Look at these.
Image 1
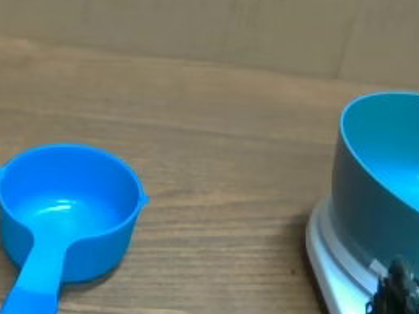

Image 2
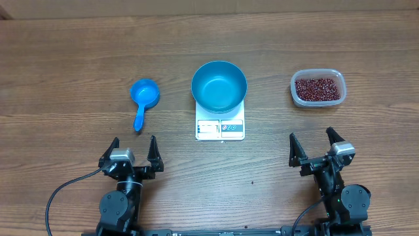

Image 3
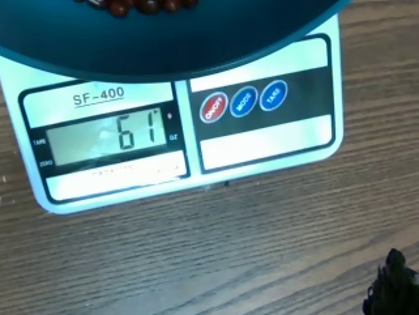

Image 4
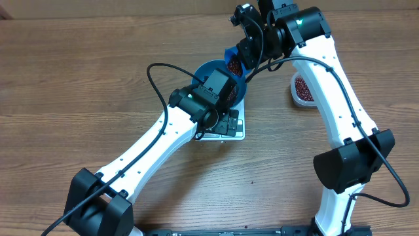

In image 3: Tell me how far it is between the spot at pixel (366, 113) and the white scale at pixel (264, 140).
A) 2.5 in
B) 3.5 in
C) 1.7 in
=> A) 2.5 in
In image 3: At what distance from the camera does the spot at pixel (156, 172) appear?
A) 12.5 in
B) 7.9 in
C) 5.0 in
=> B) 7.9 in
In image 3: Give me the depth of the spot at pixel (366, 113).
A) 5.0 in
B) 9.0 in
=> B) 9.0 in
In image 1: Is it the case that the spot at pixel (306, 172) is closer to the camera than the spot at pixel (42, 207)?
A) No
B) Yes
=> A) No
